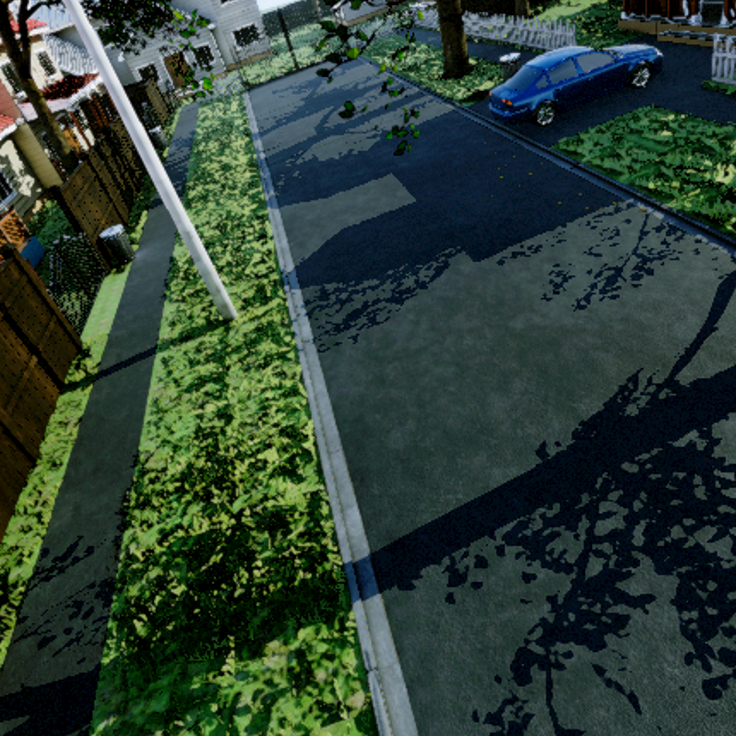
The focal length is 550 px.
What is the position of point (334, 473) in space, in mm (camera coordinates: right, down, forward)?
(-453, 1347, 7486)

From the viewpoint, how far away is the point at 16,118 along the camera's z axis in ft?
68.8

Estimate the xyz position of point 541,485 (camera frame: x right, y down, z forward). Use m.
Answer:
(1.96, 1.28, 6.52)

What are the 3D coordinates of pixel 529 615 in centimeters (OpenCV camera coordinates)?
(151, 228, 557)

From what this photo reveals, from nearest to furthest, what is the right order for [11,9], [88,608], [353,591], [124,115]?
[353,591] → [88,608] → [124,115] → [11,9]

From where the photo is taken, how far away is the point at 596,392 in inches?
286

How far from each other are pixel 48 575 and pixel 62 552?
12.8 inches

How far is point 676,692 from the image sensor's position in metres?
4.86

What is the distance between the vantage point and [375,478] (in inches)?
285

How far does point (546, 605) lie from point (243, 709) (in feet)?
9.92

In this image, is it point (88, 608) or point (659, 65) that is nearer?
point (88, 608)

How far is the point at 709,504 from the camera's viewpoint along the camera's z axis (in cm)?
586

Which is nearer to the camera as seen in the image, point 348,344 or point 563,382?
point 563,382

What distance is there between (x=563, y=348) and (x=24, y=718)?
25.3 feet

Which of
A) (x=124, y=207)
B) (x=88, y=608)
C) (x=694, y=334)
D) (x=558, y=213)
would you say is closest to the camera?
(x=88, y=608)

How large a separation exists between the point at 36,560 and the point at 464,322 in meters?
7.05

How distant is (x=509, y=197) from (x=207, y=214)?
29.7ft

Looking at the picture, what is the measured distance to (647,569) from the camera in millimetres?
5579

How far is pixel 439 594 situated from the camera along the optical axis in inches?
234

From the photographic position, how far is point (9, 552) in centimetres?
777

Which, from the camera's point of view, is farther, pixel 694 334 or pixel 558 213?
pixel 558 213

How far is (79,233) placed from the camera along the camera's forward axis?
527 inches

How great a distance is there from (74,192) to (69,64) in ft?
78.5
